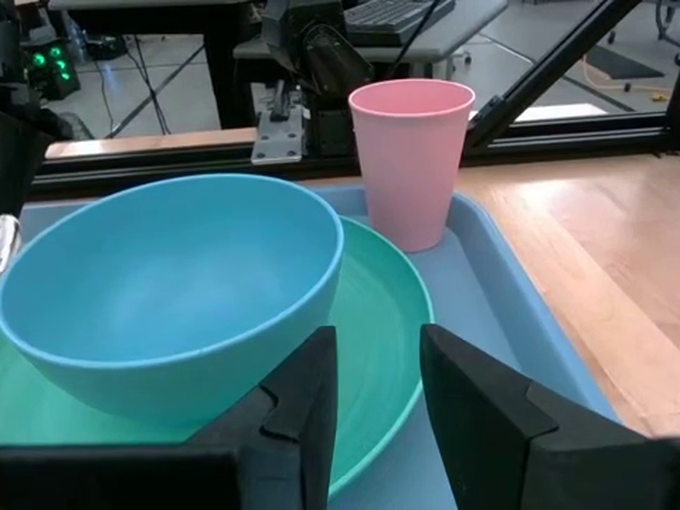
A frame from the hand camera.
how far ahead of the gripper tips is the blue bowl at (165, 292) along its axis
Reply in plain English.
Close to 0.146 metres.
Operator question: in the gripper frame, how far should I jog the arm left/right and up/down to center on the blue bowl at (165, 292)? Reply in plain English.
Move 0.107 metres to the left and 0.053 metres down.
